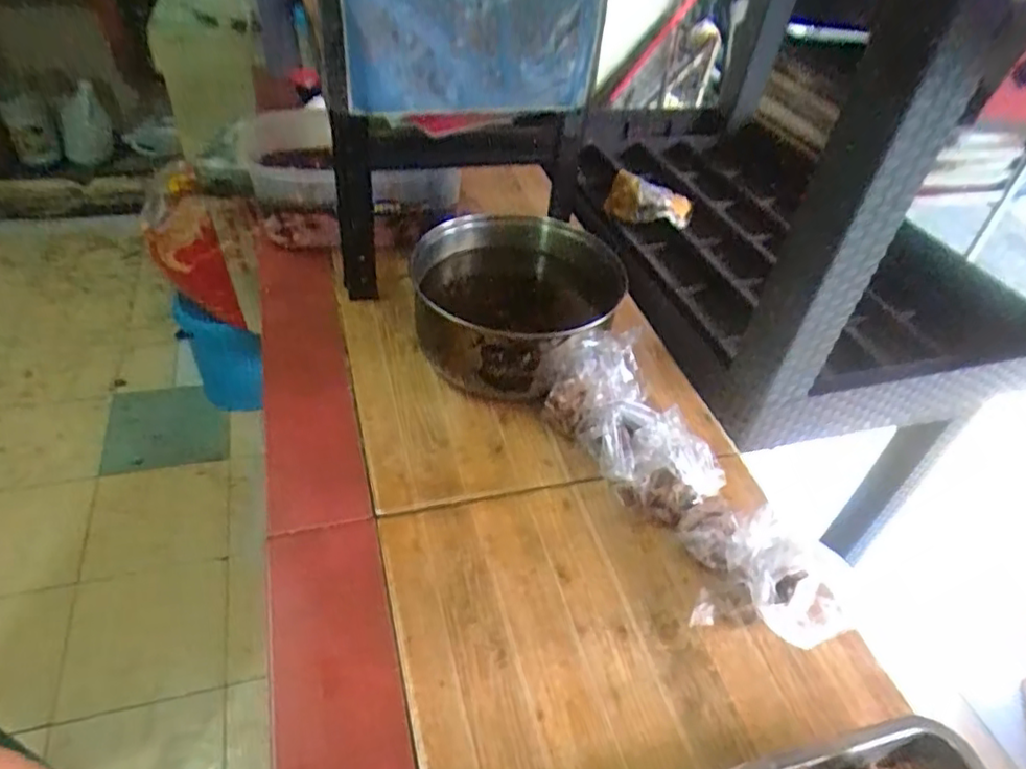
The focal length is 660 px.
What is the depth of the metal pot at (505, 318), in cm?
80.6
